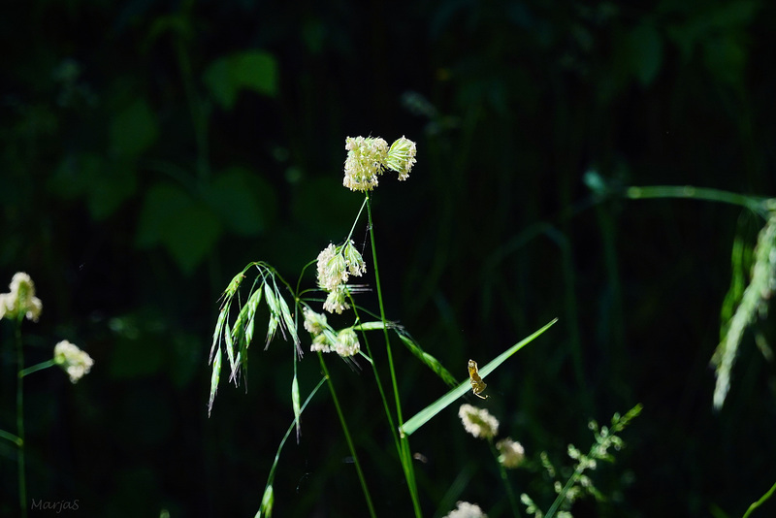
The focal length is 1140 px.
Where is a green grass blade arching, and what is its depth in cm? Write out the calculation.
Position in the image: (465, 386)
Edges: (401, 433), (556, 318)
Size in pixels = sqrt((556 - 401)^2 + (433 - 318)^2) = 193 px
True size: about 7.9 cm
Distance = focal length * true size / size in pixels = 1140 * 7.9 / 193 = 46.7 cm
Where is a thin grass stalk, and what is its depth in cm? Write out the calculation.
Position in the image: (377, 380)
Edges: (352, 299), (399, 450)
Size in pixels = sqrt((399 - 352)^2 + (450 - 299)^2) = 158 px
True size: about 6.4 cm
Distance = focal length * true size / size in pixels = 1140 * 6.4 / 158 = 46.2 cm
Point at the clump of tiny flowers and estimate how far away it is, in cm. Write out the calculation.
Position in the image: (375, 160)
Edges: (344, 169), (416, 149)
Size in pixels = sqrt((416 - 344)^2 + (169 - 149)^2) = 75 px
True size: about 2.8 cm
Distance = focal length * true size / size in pixels = 1140 * 2.8 / 75 = 42.6 cm
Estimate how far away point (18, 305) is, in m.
0.528
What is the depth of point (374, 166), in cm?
42.9
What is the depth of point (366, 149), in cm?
42.9
